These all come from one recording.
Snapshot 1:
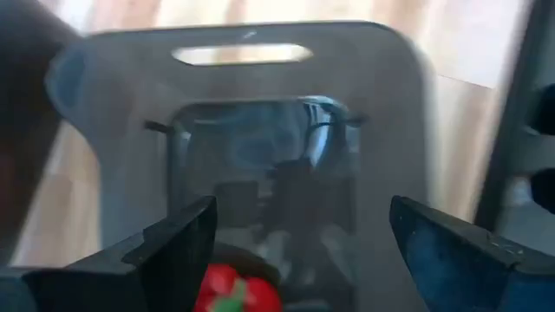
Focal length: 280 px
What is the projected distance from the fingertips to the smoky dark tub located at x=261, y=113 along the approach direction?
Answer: Approx. 0.086 meters.
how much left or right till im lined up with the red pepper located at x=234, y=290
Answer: Left: 0.036 meters.
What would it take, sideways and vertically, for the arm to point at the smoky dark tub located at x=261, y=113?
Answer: Left: 0.022 meters and up: 0.021 meters.
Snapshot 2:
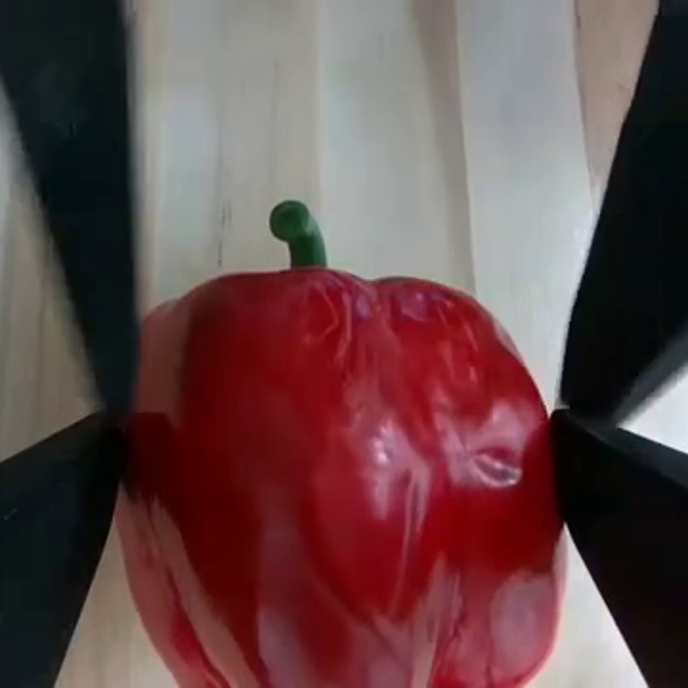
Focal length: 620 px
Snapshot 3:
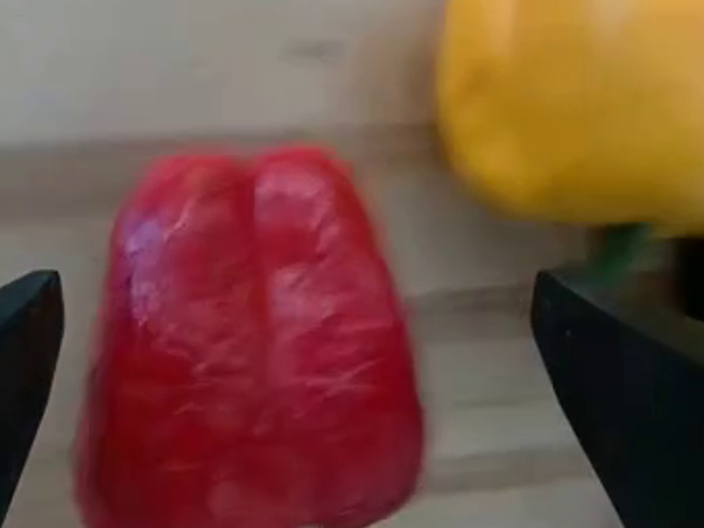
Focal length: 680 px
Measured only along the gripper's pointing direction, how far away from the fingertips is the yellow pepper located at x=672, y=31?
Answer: Approx. 0.019 meters.
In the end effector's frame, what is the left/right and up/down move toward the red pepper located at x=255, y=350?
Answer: Left: 0.011 meters and down: 0.005 meters.
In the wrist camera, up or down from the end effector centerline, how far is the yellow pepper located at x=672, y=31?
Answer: Up: 0.042 meters.
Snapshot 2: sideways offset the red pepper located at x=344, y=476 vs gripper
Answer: Left: 0.004 meters.
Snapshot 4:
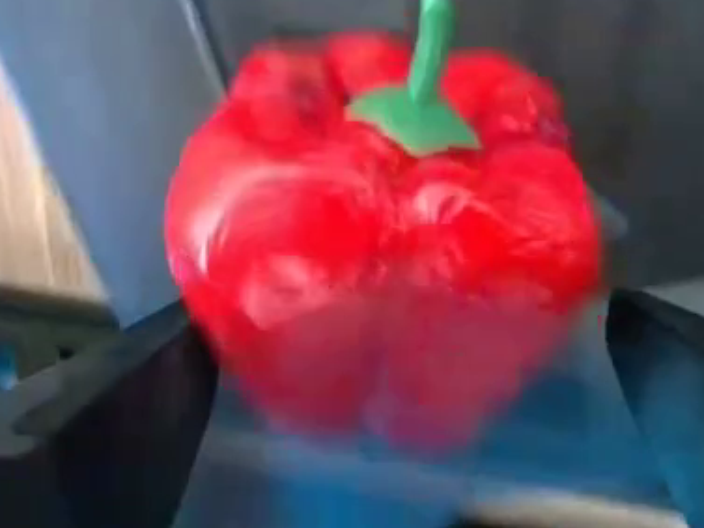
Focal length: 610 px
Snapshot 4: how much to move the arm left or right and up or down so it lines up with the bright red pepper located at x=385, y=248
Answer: Left: 0.007 meters and up: 0.022 meters.
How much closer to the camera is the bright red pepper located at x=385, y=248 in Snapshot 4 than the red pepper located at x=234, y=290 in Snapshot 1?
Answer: 0.080 meters.
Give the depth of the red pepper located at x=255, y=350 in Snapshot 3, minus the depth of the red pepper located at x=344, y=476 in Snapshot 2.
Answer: 0.031 meters.
